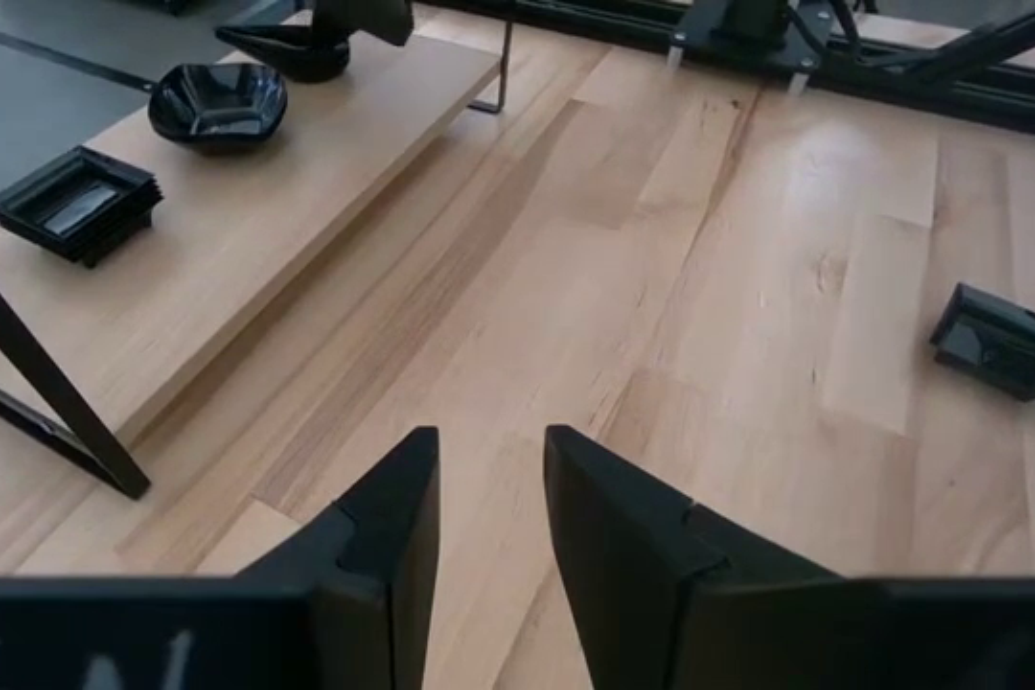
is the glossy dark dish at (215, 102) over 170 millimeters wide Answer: No.
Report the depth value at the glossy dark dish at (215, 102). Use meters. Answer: 0.392 meters.
